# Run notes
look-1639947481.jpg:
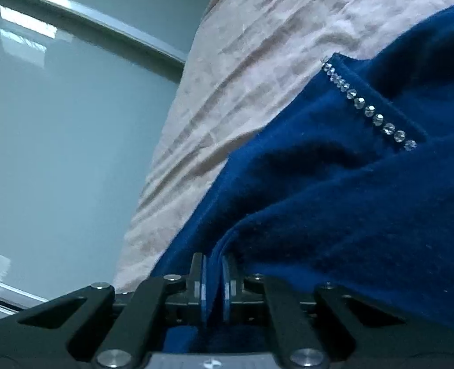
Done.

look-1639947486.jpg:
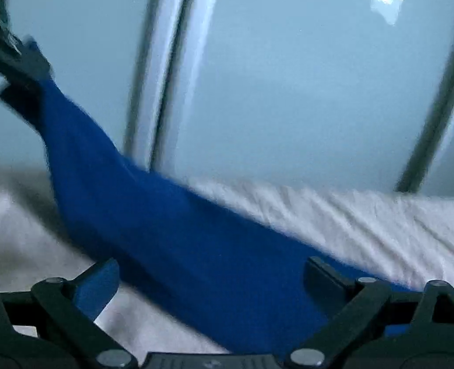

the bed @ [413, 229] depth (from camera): 38 cm
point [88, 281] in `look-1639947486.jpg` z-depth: 10 cm
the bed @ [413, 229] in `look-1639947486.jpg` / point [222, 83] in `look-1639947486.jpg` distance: 41 cm
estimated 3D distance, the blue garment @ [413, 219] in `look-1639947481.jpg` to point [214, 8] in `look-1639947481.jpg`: 58 cm
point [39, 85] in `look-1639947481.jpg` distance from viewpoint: 68 cm
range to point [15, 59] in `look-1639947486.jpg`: 17 cm
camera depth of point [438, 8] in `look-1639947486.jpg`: 60 cm
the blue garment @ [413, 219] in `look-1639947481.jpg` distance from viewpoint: 9 cm
